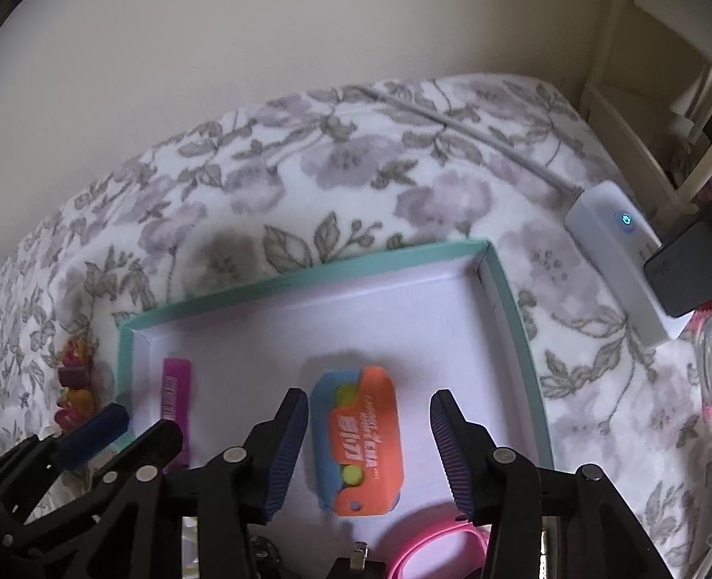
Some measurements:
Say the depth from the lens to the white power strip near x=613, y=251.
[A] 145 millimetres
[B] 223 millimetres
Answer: [A]
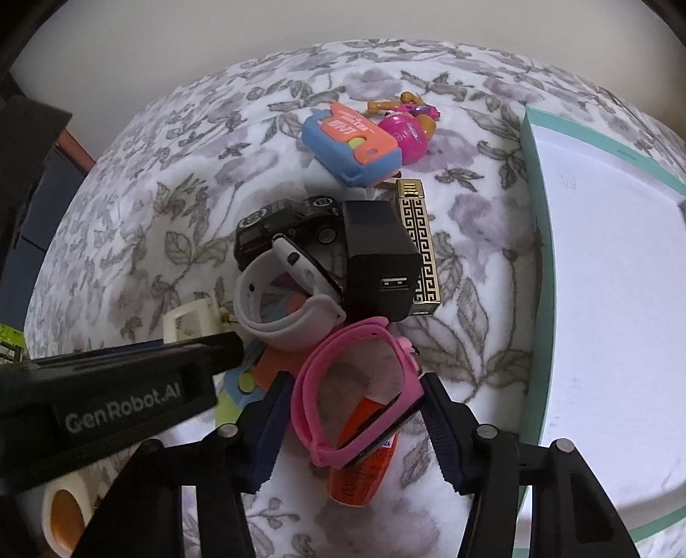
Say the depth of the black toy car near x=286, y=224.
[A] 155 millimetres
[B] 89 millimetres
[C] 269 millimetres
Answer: [A]
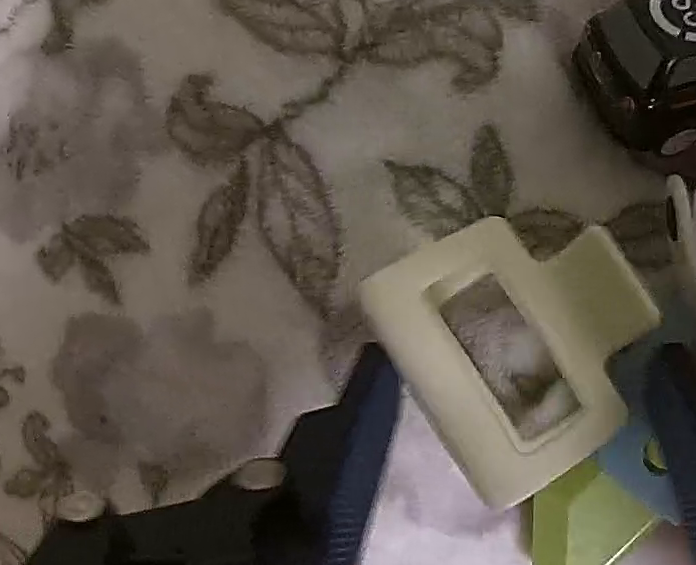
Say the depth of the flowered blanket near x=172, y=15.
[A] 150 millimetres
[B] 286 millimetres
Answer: [A]
